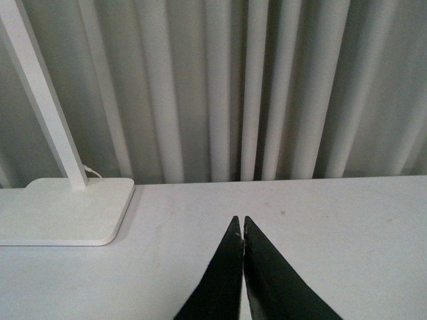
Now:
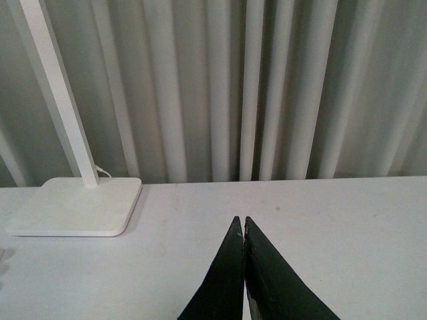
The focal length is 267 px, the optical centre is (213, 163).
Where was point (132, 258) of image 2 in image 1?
[122, 271]
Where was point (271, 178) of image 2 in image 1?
[275, 177]
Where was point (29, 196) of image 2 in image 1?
[12, 198]
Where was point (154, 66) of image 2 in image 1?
[146, 55]
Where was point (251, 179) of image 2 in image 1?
[253, 178]
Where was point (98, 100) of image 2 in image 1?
[85, 93]
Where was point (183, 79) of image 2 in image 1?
[178, 69]
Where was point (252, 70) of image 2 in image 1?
[255, 59]
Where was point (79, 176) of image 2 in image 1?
[66, 176]
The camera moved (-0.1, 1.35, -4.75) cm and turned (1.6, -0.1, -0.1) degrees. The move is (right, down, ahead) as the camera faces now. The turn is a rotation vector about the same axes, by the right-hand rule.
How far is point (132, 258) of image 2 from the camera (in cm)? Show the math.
Same point in image 1: (122, 271)
Lens distortion: small
Without the rotation = (122, 271) rotated by (-1.6, 0.1, 0.1) degrees = (121, 280)
Disparity in y = 280 - 258 = 22 px
Pixels from centre = 280 - 163 = 117 px
Depth = (focal length · move down - pixels from centre · move ahead) / disparity = (267 · 1.35 - 117 · (-4.75)) / 22 = (360.45 - (-555.75)) / 22 = 916.2 / 22 = 41.6 cm
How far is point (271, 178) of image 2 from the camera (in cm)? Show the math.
Same point in image 1: (275, 177)
Lens distortion: small
Without the rotation = (275, 177) rotated by (-1.6, 0.1, 0.1) degrees = (276, 185)
Disparity in y = 185 - 178 = 7 px, too small to triangulate
Depth ≈ 64.0 cm
